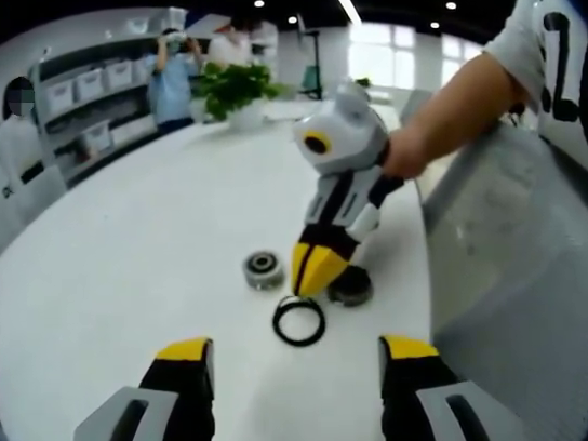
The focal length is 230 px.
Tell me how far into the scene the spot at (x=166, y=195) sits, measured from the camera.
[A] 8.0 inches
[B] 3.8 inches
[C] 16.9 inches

C

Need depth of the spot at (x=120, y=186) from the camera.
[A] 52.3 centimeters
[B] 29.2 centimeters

A

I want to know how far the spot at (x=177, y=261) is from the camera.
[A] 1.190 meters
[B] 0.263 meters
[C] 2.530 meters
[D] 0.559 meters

B

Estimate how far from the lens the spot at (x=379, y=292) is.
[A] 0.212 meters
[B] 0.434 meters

A

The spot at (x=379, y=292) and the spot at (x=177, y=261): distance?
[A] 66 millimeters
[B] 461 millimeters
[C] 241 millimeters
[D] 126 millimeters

C

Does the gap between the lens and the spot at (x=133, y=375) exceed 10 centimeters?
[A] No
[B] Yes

B

